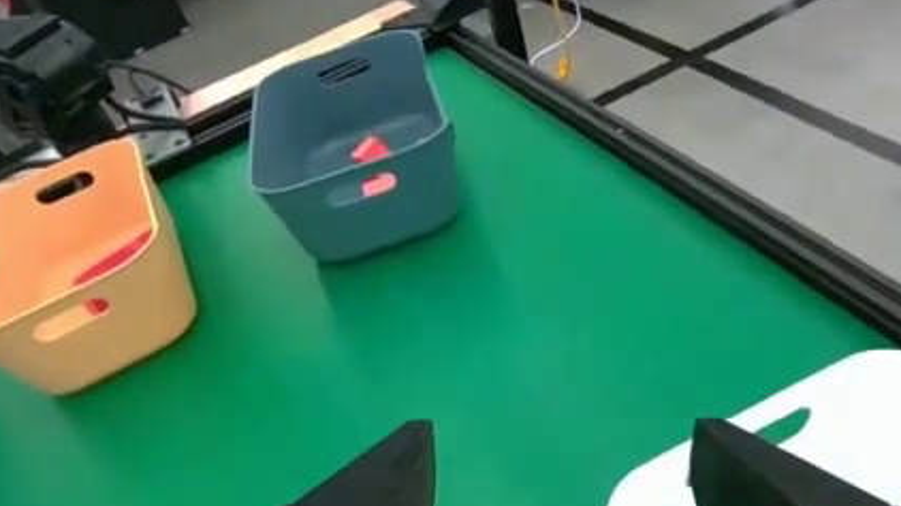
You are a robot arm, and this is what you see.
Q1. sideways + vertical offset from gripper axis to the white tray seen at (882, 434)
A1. 14.7 cm right, 8.3 cm down

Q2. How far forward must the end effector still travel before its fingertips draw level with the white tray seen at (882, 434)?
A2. ~14.9 cm

